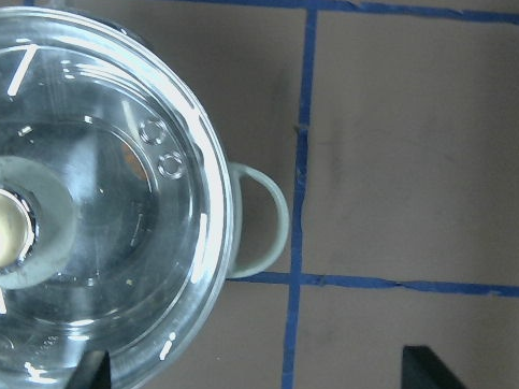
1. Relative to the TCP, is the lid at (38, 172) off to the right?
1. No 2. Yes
1
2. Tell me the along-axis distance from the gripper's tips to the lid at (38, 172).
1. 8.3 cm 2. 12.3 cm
2
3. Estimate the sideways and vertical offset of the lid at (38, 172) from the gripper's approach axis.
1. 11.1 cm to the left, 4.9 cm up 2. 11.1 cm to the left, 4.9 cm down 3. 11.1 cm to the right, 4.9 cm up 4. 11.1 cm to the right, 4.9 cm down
1
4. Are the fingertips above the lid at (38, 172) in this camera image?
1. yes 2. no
2
